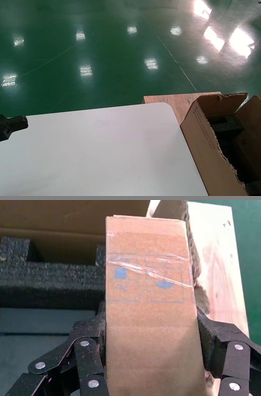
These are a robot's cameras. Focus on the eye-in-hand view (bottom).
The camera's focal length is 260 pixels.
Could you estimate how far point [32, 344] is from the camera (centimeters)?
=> 39.7 cm
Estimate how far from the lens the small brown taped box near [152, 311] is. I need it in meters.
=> 0.145 m
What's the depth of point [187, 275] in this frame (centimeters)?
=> 15.5 cm
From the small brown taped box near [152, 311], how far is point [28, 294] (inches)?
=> 10.1 in
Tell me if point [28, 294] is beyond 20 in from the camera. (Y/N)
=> N
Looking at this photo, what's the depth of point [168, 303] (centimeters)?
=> 14.7 cm
